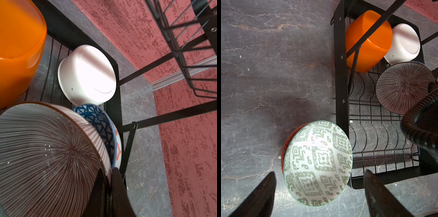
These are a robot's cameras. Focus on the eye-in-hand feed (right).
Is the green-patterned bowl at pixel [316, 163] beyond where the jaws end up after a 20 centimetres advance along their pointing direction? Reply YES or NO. NO
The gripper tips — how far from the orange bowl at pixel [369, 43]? Around 25.1 centimetres, I'd say.
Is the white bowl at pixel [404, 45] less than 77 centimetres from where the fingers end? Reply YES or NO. YES
